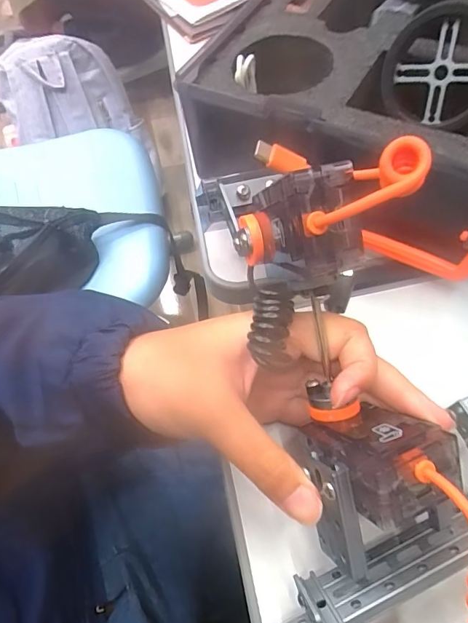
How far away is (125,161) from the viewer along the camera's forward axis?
0.82m

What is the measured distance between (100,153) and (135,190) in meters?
0.09

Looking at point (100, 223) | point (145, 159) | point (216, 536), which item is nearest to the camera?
point (216, 536)

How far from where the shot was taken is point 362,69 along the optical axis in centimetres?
26.9

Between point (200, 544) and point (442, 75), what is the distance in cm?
38.0

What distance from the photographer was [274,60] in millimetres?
305

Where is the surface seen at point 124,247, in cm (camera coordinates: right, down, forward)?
(-17.0, -9.8, 67.6)

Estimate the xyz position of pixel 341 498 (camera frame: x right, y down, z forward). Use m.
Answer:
(0.042, 0.073, 0.159)

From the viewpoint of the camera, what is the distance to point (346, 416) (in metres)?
0.19

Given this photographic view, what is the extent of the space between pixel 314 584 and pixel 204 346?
0.12 meters

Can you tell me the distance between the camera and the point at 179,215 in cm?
109.4

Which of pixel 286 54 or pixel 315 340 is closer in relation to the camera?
pixel 315 340

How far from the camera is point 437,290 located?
10.73 inches

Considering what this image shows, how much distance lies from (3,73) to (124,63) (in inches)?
15.33

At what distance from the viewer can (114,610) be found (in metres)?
0.30

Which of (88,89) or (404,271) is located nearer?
(404,271)

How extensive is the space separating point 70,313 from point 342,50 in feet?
0.78

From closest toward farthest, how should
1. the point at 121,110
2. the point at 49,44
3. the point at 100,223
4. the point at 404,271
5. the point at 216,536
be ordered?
the point at 404,271 < the point at 216,536 < the point at 100,223 < the point at 49,44 < the point at 121,110

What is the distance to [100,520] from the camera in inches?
12.95

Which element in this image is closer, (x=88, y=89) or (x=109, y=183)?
(x=109, y=183)

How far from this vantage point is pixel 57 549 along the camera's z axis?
0.27 metres

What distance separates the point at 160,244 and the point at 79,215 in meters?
0.13

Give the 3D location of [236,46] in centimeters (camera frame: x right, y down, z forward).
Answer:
(0.2, -17.5, 29.9)
